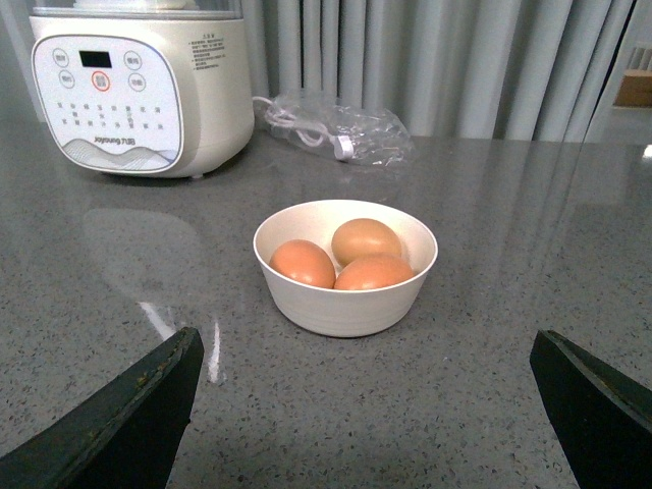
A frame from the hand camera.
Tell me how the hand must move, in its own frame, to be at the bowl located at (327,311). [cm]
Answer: left: 0.8 centimeters, then down: 7.7 centimeters, then forward: 10.8 centimeters
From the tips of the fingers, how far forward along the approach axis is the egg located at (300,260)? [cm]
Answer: 14.2 centimeters
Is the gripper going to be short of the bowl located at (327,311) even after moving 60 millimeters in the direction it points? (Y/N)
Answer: Y
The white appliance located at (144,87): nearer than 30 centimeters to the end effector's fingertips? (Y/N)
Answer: N
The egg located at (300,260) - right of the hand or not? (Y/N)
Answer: N
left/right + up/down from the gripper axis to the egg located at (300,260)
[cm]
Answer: left: 2.5 centimeters, then down: 6.4 centimeters
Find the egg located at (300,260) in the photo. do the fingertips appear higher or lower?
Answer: lower
